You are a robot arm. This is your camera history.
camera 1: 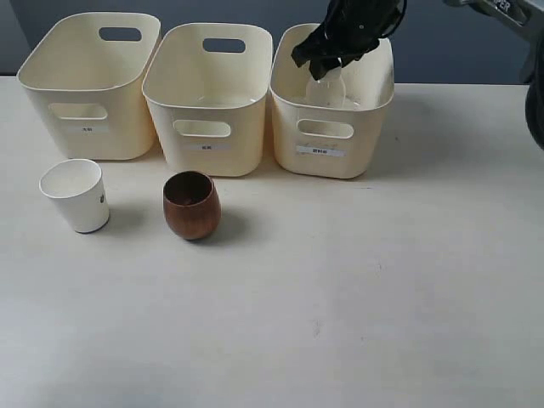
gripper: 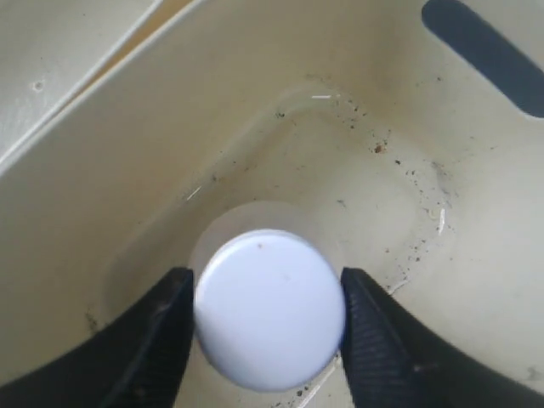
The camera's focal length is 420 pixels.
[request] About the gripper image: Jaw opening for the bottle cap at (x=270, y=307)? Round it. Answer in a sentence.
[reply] Edge to edge, the bottle cap at (x=270, y=307) spans 0.04 m.
